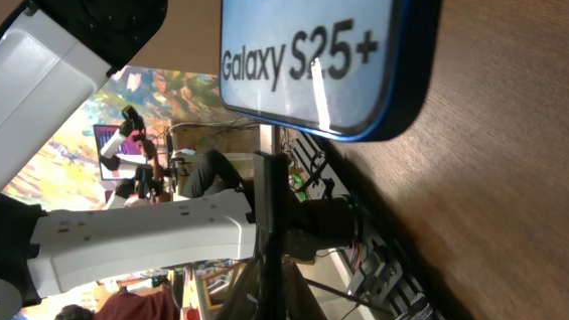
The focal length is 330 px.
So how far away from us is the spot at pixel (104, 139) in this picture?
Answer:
232.8 centimetres.
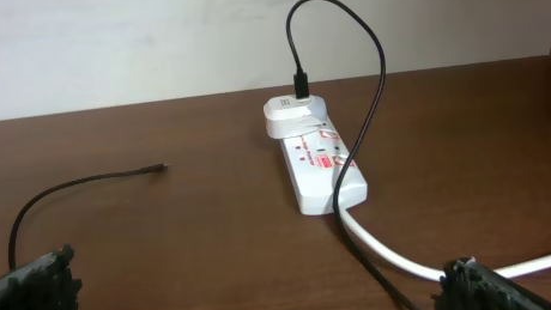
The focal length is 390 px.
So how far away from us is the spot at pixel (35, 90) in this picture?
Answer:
57.1 centimetres.
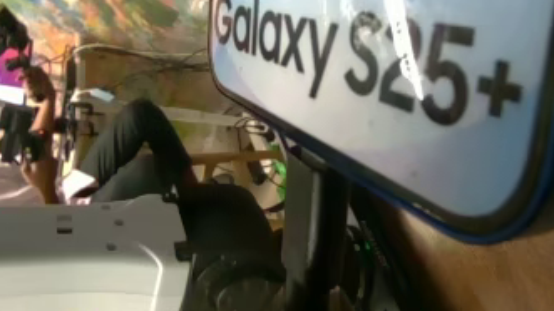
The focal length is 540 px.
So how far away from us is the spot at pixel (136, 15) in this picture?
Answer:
248.9 centimetres.
